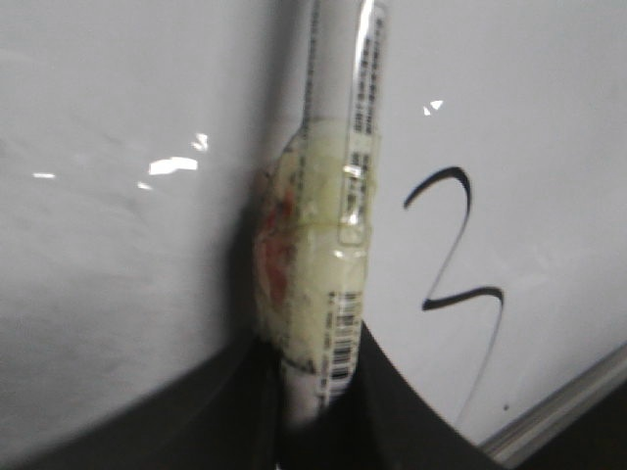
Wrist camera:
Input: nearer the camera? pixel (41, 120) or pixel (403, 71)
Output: pixel (41, 120)
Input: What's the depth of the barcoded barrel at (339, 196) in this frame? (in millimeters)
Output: 77 mm
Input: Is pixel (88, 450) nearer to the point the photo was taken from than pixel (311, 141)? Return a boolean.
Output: false
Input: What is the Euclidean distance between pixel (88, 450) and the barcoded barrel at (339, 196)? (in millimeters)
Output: 78 mm
